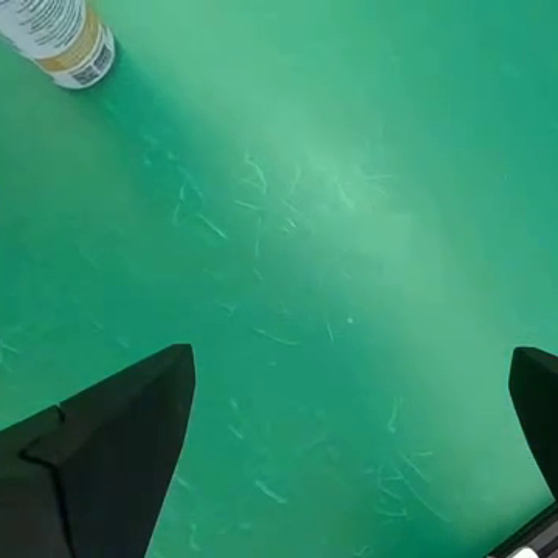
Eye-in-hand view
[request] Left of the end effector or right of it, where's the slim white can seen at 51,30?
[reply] Left, as far as I can tell.
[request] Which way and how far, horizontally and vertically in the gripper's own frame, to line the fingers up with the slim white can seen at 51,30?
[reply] Move the gripper 6.4 inches to the left and 3.6 inches up.
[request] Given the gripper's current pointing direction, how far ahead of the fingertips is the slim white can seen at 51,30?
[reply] 9.0 inches in the pointing direction.
